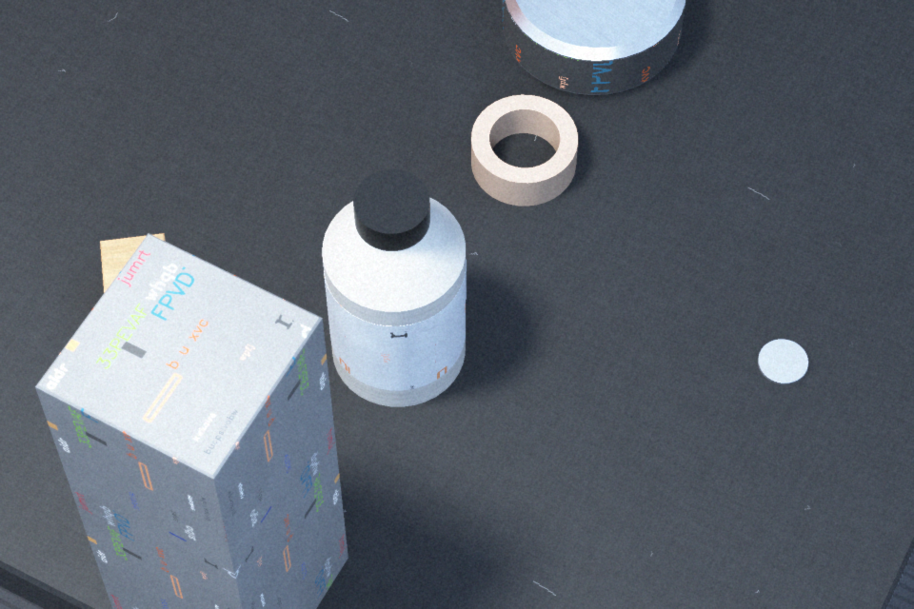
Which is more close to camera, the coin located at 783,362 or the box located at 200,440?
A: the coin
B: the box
B
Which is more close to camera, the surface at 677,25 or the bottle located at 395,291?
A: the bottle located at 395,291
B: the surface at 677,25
A
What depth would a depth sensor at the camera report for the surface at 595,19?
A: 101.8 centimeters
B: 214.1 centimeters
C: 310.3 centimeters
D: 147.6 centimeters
A
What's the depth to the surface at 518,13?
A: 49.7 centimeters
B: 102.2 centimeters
B
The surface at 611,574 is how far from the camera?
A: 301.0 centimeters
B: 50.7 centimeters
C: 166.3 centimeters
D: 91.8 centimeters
D
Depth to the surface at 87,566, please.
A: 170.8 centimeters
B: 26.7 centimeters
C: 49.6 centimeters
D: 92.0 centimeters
D
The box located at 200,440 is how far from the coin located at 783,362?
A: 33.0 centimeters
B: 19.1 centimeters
A
